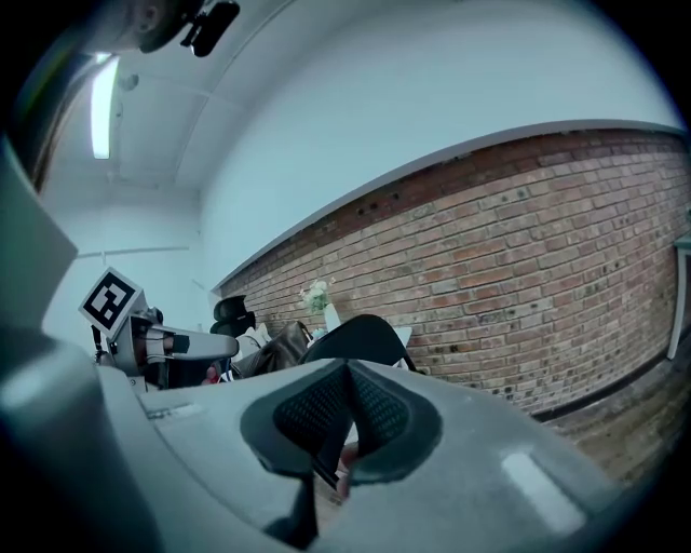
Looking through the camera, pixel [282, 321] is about 1.239 meters away.
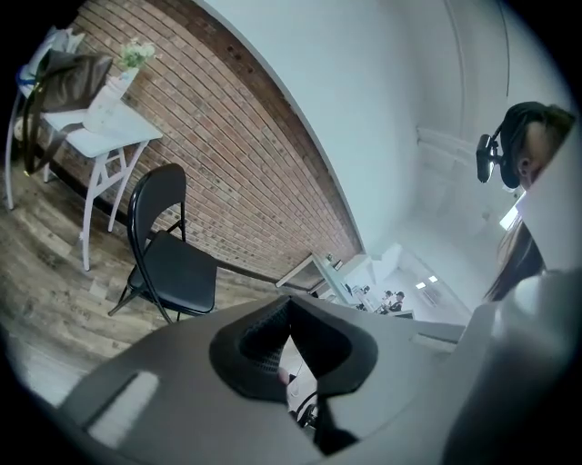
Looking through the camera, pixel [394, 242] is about 2.303 meters away.
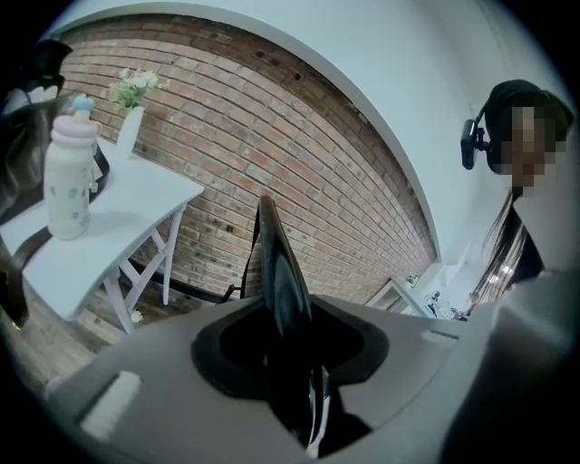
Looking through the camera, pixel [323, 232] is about 0.783 meters away.
